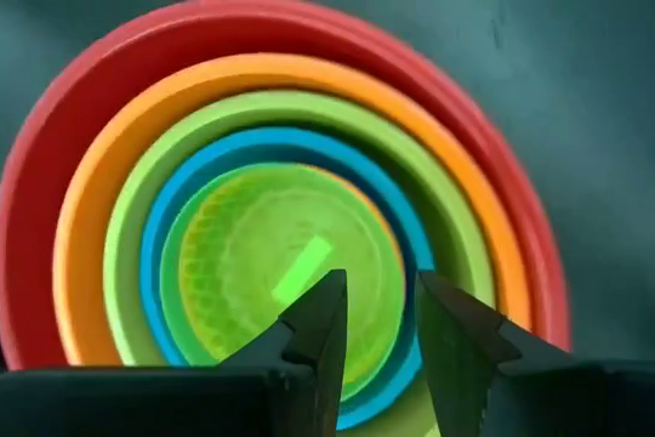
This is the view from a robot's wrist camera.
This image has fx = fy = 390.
Prompt: Which way is the yellow-green bowl near (x=269, y=260) from the fingertips, left or right, and how far? In millimeters, please.
Response: left by 42

Prompt: How much farther forward along the tool axis is the yellow-green bowl near (x=269, y=260) than the fingertips? In millimeters, please. Just the number.
Response: 68

